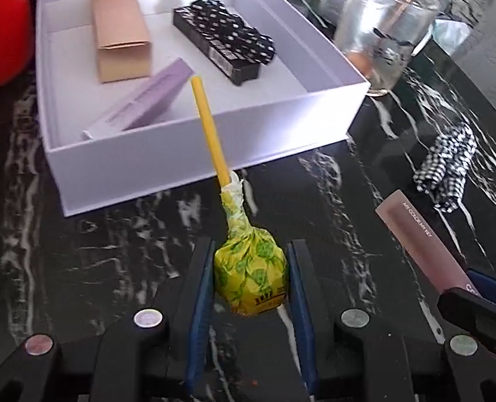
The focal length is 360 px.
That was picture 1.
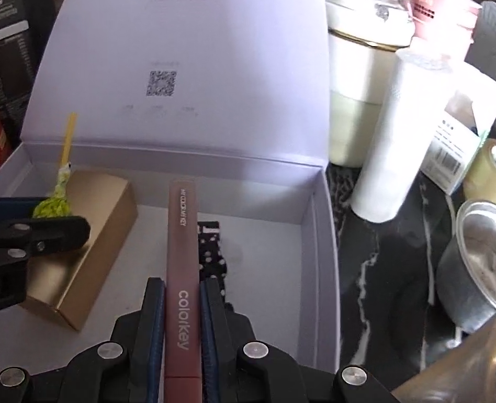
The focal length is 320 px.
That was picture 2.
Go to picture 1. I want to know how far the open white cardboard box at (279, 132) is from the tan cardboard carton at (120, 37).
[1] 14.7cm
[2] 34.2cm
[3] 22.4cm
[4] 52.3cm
1

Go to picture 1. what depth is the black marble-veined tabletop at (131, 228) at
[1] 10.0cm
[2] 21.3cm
2

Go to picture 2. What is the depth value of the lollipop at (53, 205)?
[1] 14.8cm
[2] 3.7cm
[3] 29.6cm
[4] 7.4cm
1

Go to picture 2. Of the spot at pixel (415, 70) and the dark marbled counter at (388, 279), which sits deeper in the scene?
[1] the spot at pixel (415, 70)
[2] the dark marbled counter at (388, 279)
2

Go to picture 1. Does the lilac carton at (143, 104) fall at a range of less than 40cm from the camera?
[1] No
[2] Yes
2

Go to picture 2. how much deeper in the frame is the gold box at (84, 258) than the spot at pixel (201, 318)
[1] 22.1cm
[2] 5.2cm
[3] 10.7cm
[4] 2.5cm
2

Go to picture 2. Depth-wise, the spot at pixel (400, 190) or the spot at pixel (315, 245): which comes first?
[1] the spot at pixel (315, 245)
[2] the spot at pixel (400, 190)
1

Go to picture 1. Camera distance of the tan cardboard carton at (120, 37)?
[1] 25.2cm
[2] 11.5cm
1

